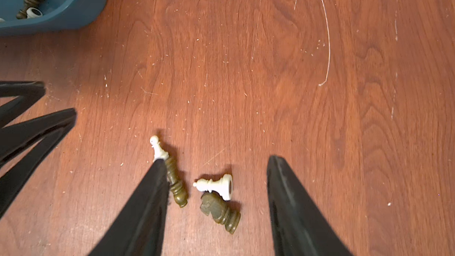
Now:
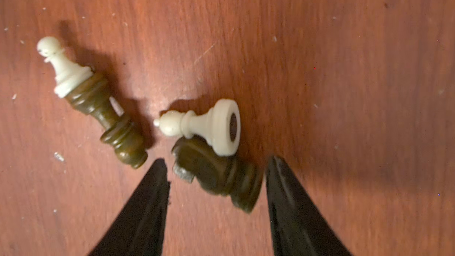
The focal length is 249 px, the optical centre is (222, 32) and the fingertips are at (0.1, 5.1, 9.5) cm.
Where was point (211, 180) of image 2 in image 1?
[217, 215]
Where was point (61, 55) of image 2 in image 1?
[158, 145]
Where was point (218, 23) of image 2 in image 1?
[227, 139]
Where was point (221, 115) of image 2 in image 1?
[226, 181]
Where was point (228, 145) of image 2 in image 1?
[228, 195]
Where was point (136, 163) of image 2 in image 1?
[182, 204]
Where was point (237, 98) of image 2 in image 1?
[232, 174]
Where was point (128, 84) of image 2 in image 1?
[182, 163]
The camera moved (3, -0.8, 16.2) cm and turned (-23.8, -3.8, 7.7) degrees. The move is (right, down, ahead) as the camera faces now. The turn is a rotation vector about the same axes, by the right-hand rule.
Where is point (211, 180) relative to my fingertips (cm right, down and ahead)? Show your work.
In image 1: (217, 215)
Lens distortion: small, but non-square pixels can throw off triangulation
Depth ≈ 9.6 cm
Right of the camera ≈ -0.4 cm
Down from the camera ≈ 5.3 cm
From the fingertips = (right, down, depth) - fingertips = (-0.4, 5.3, 9.6) - (0.1, 5.1, 9.5) = (-0.5, 0.2, 0.1) cm
Would closing now pinch that exact spot? yes
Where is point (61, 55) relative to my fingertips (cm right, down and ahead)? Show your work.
In image 1: (158, 145)
Lens distortion: small
Corrected for the turn = (158, 145) rotated by (23.8, 3.8, -7.7) degrees = (188, 40)
Shift in x = 188 - 61 = 127 px
Pixels from centre = 188 - 222 = -34 px
Depth = (focal length · move right - pixels from centre · move ahead) / shift = (249 · 3 - (-34) · 16.2) / 127 = (747 - (-550.8)) / 127 = 1297.8 / 127 = 10.2 cm
Right of the camera = (x - centre x) · depth / focal length = (61 - 222) · 10.2 / 249 = -6.6 cm
Down from the camera = (y - centre y) · depth / focal length = (55 - 32) · 10.2 / 249 = 0.9 cm
From the fingertips = (right, down, depth) - fingertips = (-6.6, 0.9, 10.2) - (0.1, 5.1, 9.5) = (-6.7, -4.2, 0.7) cm
Would closing now pinch that exact spot? no
